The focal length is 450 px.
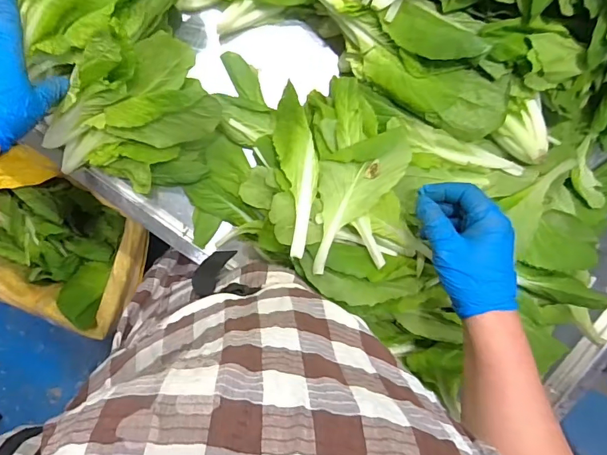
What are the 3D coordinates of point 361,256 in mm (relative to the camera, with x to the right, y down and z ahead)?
(63, 33, 511)

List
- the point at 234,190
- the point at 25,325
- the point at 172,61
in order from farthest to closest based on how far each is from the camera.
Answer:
the point at 25,325, the point at 234,190, the point at 172,61

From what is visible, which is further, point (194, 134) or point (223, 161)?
point (223, 161)

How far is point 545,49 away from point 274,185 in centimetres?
30.0

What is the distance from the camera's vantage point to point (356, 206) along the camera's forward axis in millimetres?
502

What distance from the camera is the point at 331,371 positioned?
1.010ft

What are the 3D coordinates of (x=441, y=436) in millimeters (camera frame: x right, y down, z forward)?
(81, 123, 274)

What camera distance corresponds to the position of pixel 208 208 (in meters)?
0.573

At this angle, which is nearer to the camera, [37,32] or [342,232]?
[37,32]

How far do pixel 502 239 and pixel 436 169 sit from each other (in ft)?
0.426

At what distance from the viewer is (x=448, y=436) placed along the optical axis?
277mm

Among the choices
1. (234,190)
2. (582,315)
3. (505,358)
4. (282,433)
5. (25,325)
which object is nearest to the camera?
(282,433)

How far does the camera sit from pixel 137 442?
8.49 inches

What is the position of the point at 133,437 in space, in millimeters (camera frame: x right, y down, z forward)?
(-84, 104, 218)

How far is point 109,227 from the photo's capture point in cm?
85.7

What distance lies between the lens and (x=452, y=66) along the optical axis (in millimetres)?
498

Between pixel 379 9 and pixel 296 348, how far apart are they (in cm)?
34.1

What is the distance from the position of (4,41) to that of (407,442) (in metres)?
0.458

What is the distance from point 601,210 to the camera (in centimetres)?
59.6

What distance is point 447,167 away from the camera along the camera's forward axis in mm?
523

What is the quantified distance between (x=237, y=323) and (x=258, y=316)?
0.063ft

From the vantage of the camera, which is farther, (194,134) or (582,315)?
(582,315)

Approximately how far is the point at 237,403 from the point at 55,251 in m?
0.785
